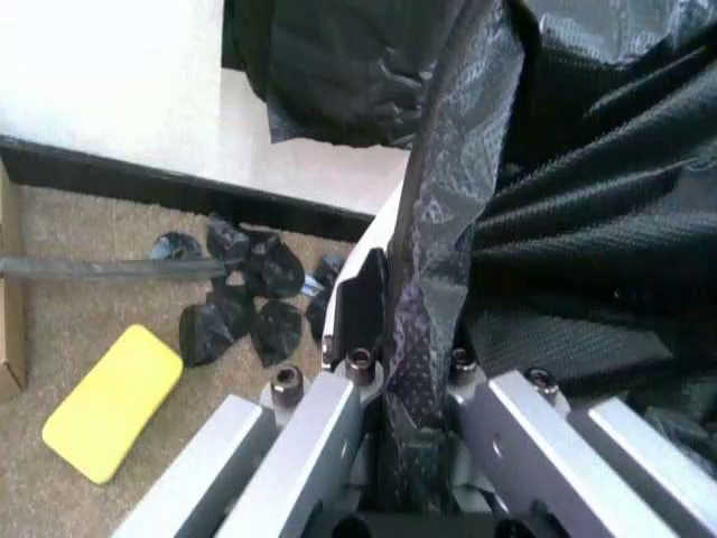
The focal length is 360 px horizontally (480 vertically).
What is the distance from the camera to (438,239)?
0.289ft

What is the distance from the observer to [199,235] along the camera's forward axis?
499 millimetres

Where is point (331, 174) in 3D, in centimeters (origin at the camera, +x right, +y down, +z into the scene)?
(-3.8, -10.6, 52.5)

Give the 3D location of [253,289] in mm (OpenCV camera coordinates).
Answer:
(-144, 19, 503)

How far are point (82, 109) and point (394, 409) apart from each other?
1.501 feet

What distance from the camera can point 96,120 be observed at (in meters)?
0.400

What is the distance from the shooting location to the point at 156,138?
1.406 feet

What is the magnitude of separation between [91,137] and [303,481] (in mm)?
485

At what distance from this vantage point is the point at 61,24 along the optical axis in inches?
12.99

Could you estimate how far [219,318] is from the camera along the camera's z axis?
461 millimetres

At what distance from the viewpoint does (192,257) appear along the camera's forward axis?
481 millimetres

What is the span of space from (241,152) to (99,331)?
0.745ft

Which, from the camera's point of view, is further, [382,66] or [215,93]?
[215,93]

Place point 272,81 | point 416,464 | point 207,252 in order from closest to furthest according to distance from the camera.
1. point 416,464
2. point 272,81
3. point 207,252

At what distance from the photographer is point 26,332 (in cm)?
37.0

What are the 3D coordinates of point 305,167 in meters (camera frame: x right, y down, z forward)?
(-0.073, -0.109, 0.508)

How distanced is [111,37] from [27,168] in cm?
18.5

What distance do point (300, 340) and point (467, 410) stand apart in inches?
16.99

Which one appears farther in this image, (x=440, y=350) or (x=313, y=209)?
(x=313, y=209)

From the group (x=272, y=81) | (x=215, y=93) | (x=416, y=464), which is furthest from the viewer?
(x=215, y=93)

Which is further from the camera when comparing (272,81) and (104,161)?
(104,161)

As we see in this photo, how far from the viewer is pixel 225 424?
74 millimetres

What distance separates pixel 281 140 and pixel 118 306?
25.3 cm
